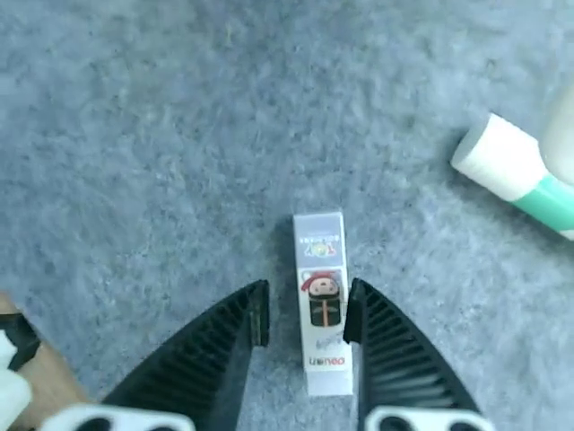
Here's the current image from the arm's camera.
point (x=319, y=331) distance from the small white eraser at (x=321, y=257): 2.5 centimetres
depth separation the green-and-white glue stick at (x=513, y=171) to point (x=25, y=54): 2.3 centimetres
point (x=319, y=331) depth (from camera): 13.4 centimetres
